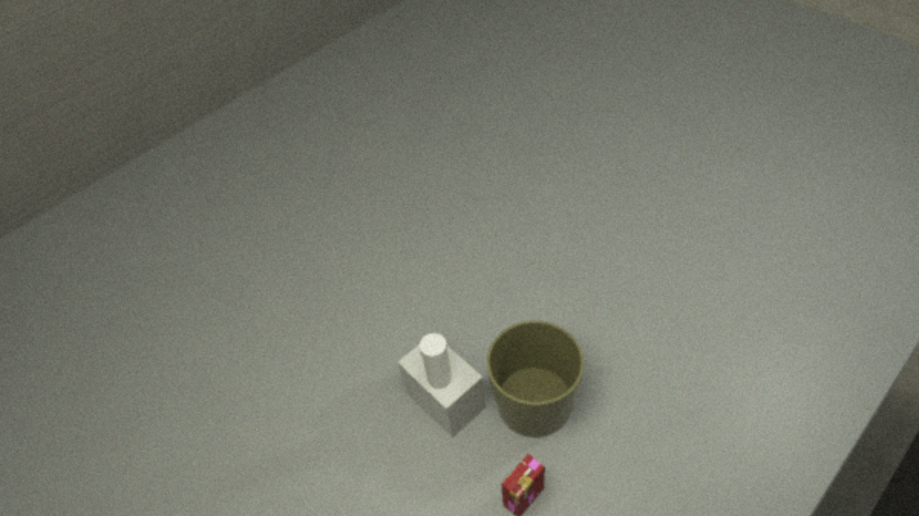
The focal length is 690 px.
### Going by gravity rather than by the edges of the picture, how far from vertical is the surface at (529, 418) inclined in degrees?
5

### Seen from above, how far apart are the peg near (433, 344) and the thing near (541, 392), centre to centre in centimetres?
9.7

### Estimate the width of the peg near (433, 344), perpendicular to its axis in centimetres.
2.5

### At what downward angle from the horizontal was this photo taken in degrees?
50

